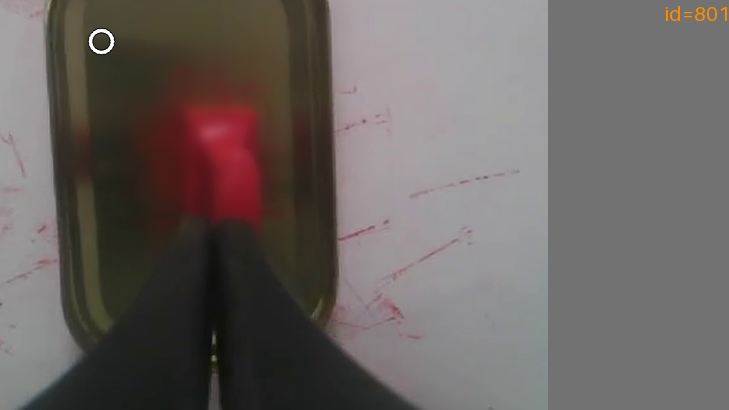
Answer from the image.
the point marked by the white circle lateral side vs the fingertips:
left
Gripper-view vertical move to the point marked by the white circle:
up
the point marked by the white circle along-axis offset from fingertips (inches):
3.8
